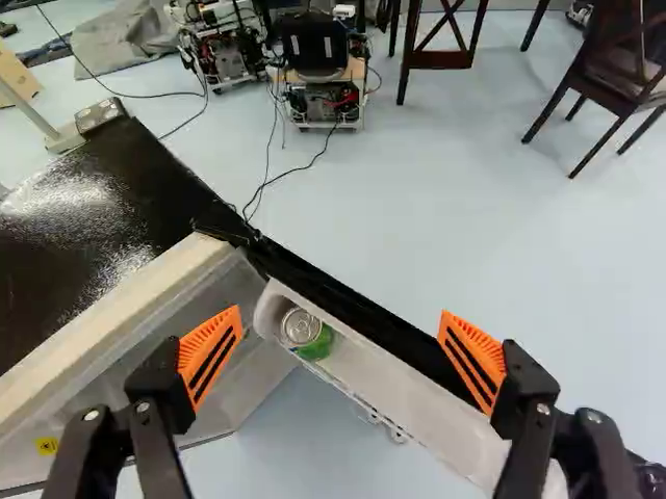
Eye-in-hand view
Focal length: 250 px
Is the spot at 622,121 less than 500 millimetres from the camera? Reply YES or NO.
NO
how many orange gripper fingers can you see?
there are two orange gripper fingers.
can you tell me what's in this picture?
a gripper with two orange-tipped fingers is reaching toward a can in the door shelf of an open mini fridge, with chairs and some wired-up equipment on the pale floor behind.
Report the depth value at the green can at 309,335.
315 millimetres
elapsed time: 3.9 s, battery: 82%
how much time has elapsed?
3.9 seconds have elapsed.
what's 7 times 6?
it's 42
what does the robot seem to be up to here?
getting a drink from the fridge
